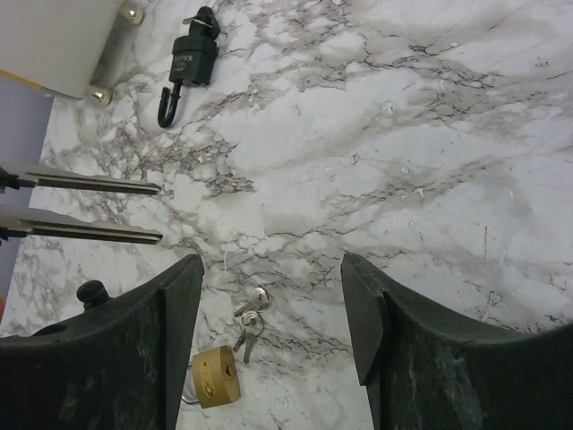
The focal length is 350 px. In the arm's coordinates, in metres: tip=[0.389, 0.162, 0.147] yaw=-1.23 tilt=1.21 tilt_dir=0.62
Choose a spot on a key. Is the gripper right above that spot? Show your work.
Key: pixel (260, 302)
Spot straight below the gripper: (383, 275)
Gap right in the picture ≈ -0.113 m
Gap up in the picture ≈ -0.018 m
Picture right, in the arm's axes = (cos(yaw), sin(yaw)) = (cos(-1.23), sin(-1.23)) = (0.334, -0.942)
Picture up, in the arm's axes = (-sin(yaw), cos(yaw)) = (0.942, 0.334)
Move = gap right * picture right + gap up * picture up = -0.113 * (0.334, -0.942) + (-0.018) * (0.942, 0.334) = (-0.055, 0.100) m
Target = tip + move = (0.389, 0.162) + (-0.055, 0.100) = (0.334, 0.262) m
Length of the move = sqrt((-0.055)^2 + 0.100^2) = 0.114 m
Lined up (within 0.02 m)? 0.114 >= 0.02, so no
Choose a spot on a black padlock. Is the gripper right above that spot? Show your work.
Black padlock: pixel (195, 49)
Spot straight below the gripper: (383, 275)
Gap right in the picture ≈ -0.176 m
Gap up in the picture ≈ 0.247 m
Picture right, in the arm's axes = (cos(yaw), sin(yaw)) = (cos(-1.23), sin(-1.23)) = (0.334, -0.942)
Picture up, in the arm's axes = (-sin(yaw), cos(yaw)) = (0.942, 0.334)
Move = gap right * picture right + gap up * picture up = -0.176 * (0.334, -0.942) + 0.247 * (0.942, 0.334) = (0.174, 0.248) m
Target = tip + move = (0.389, 0.162) + (0.174, 0.248) = (0.563, 0.410) m
Length of the move = sqrt(0.174^2 + 0.248^2) = 0.303 m
Lined up (within 0.02 m)? 0.303 >= 0.02, so no
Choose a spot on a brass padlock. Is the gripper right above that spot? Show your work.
Brass padlock: pixel (216, 380)
Spot straight below the gripper: (383, 275)
Gap right in the picture ≈ -0.151 m
Gap up in the picture ≈ -0.084 m
Picture right, in the arm's axes = (cos(yaw), sin(yaw)) = (cos(-1.23), sin(-1.23)) = (0.334, -0.942)
Picture up, in the arm's axes = (-sin(yaw), cos(yaw)) = (0.942, 0.334)
Move = gap right * picture right + gap up * picture up = -0.151 * (0.334, -0.942) + (-0.084) * (0.942, 0.334) = (-0.130, 0.114) m
Target = tip + move = (0.389, 0.162) + (-0.130, 0.114) = (0.259, 0.276) m
Length of the move = sqrt((-0.130)^2 + 0.114^2) = 0.173 m
Lined up (within 0.02 m)? 0.173 >= 0.02, so no
